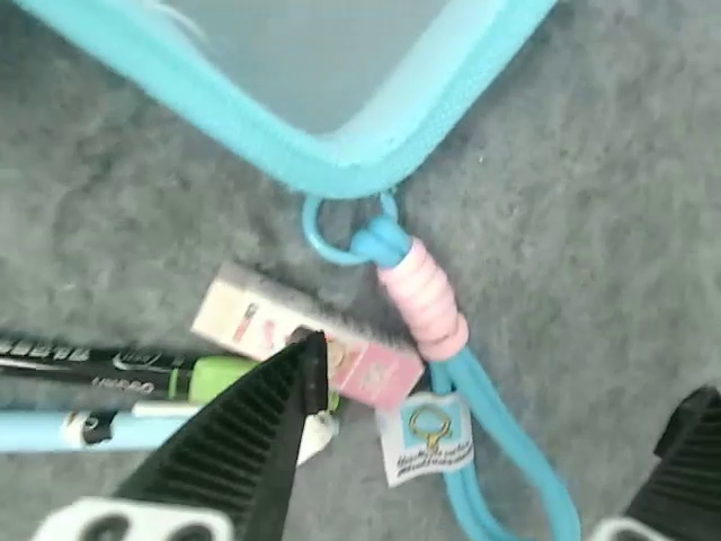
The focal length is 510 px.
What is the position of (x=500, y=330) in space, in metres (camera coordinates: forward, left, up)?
(0.160, -0.045, -0.021)

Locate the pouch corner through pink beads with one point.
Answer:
(423, 293)

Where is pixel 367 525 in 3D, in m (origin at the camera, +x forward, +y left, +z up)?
(0.183, -0.004, -0.093)

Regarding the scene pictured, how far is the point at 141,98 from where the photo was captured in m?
0.12

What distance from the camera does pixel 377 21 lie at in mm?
129

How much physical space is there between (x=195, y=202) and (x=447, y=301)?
0.07m

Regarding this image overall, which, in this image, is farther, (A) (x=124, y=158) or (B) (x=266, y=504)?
(A) (x=124, y=158)

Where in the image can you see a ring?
(332, 231)

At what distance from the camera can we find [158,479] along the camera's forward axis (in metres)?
0.08

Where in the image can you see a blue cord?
(517, 437)

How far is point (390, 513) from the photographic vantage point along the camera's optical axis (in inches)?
7.16

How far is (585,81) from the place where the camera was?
13.9 cm

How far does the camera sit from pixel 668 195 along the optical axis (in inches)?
6.02

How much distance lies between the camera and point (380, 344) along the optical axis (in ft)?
0.48

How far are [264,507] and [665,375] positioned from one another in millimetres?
147

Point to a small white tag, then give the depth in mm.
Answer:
[427,433], 167 mm

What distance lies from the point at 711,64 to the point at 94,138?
0.17m

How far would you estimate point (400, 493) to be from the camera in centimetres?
17.9

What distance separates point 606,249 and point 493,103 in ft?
0.19

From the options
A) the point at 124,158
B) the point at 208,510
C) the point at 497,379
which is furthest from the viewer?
the point at 497,379
